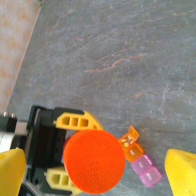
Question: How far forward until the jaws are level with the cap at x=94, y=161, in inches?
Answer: 1.0

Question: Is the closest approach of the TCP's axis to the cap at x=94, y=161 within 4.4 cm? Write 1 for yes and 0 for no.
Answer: 1

